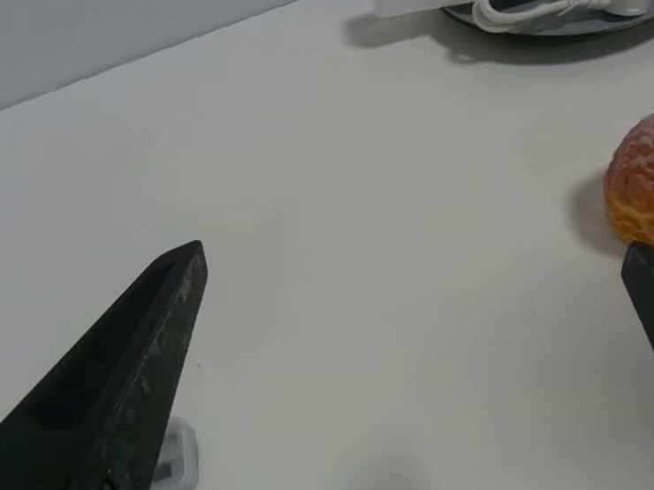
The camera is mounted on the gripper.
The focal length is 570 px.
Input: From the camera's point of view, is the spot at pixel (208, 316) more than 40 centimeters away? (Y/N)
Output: N
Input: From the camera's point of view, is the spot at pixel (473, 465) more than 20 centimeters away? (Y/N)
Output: Y
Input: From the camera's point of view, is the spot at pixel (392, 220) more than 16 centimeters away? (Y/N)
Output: Y
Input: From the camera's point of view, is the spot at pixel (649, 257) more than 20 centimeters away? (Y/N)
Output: N
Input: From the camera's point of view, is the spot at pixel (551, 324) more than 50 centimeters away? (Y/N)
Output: N
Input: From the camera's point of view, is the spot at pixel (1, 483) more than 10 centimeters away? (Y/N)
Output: N
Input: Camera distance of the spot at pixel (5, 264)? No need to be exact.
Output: Approximately 42 centimeters.
